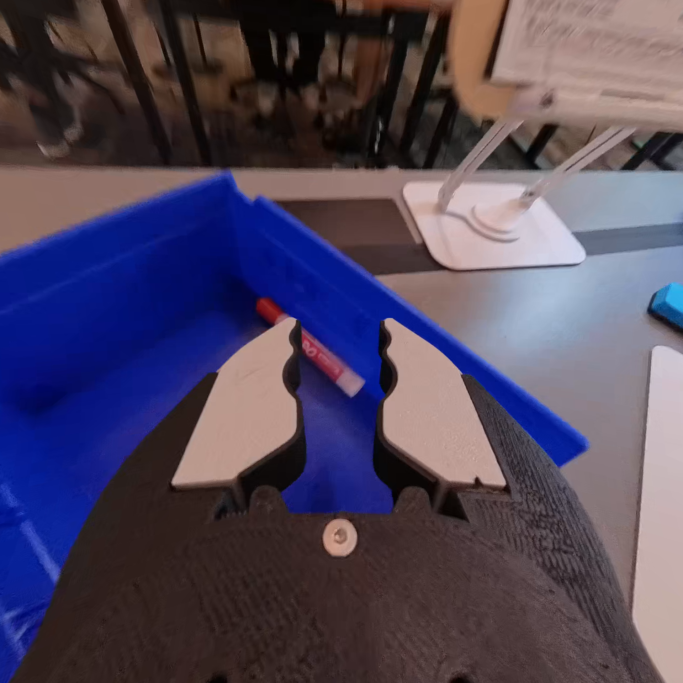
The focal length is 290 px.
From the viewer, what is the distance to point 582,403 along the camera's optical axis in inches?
10.71

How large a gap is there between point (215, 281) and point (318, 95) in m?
2.506

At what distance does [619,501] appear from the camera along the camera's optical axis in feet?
0.760

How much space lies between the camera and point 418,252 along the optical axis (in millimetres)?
346

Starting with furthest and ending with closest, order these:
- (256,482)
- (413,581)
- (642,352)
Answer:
(642,352) > (256,482) > (413,581)

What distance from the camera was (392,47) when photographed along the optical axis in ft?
4.628

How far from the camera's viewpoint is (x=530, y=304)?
1.080ft

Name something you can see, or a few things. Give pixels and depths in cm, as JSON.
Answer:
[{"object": "blue bin", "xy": [154, 296], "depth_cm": 22.6}, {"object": "light-blue eraser", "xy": [667, 302], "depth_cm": 33.2}]

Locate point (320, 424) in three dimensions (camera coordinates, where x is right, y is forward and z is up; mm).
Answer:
(-17, 228, -66)

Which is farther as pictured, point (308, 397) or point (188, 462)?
point (308, 397)

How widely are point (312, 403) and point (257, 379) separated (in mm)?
149

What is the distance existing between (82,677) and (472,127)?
9.524 ft

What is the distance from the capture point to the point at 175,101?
1843 mm

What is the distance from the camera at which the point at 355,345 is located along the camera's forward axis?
220mm

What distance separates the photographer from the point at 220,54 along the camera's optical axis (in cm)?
227.8

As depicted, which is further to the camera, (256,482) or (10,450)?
(10,450)

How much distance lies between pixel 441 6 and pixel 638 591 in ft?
5.508

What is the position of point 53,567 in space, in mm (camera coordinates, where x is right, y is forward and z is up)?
(-127, 127, -100)
